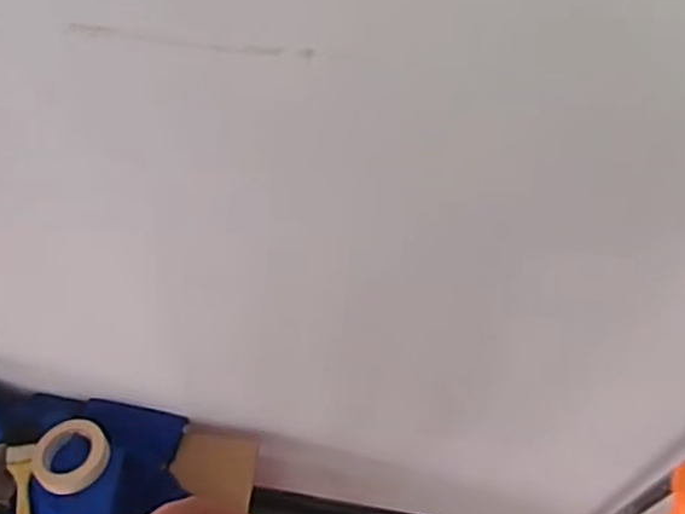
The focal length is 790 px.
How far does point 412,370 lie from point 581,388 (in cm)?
21.0

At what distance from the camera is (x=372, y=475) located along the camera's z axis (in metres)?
1.33

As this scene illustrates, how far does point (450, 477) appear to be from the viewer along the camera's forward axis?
1212 millimetres

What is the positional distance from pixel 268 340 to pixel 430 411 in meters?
0.25

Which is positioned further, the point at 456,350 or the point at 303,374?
the point at 303,374

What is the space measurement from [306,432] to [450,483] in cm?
23.4

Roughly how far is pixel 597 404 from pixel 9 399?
3.020ft

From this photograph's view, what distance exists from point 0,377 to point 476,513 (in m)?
0.82

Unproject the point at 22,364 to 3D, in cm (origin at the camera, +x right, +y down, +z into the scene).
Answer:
(-53.7, 18.1, 126.0)

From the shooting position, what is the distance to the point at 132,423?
124.9 cm

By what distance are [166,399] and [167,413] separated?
0.03m

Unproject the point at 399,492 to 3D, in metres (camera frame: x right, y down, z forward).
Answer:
(0.092, 0.398, 1.328)

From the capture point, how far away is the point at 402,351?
1040 millimetres

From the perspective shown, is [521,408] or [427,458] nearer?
[521,408]

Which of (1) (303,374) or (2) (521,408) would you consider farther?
(1) (303,374)

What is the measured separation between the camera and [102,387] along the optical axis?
4.150 ft

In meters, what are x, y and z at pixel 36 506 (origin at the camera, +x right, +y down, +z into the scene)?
(-0.484, 0.395, 1.179)

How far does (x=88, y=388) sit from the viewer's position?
126.8 cm

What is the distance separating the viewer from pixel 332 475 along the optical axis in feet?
4.52

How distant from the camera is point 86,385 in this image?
126.3 centimetres

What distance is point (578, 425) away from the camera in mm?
1019
